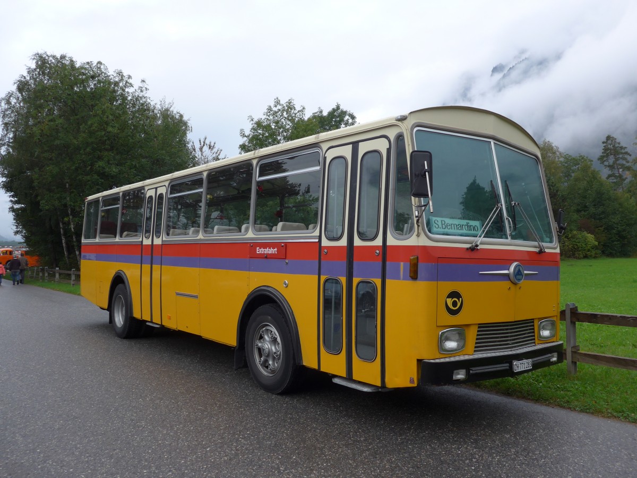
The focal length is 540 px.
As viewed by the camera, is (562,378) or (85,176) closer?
(562,378)

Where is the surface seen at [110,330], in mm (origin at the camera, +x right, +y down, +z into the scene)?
(-4457, 1953, 11477)

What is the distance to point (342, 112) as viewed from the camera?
188 feet

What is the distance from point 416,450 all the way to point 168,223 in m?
5.77

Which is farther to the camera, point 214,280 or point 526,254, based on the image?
point 214,280

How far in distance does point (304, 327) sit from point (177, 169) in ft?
90.1

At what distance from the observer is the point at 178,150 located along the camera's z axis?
34344mm

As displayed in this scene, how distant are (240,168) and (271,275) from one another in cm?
167

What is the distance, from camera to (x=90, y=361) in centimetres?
801

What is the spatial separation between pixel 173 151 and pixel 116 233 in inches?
905

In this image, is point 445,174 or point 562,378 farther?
point 562,378

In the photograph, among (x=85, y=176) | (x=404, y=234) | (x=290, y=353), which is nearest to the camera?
(x=404, y=234)

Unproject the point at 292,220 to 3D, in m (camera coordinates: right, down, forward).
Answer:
(-0.30, -0.21, 6.13)

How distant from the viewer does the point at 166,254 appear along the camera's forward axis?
28.5 feet

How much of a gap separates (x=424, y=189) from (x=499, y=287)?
132 cm

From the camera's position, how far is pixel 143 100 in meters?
31.9

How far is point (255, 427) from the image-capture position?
16.6 feet

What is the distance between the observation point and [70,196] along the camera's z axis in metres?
26.6

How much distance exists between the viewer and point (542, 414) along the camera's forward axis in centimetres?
558

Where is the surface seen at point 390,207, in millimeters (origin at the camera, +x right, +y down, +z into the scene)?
(653, -287, 4859)

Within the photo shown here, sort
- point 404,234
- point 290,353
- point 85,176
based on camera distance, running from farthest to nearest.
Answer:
point 85,176 > point 290,353 > point 404,234

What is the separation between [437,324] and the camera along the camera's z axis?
4.56m

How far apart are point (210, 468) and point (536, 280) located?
3.56 meters
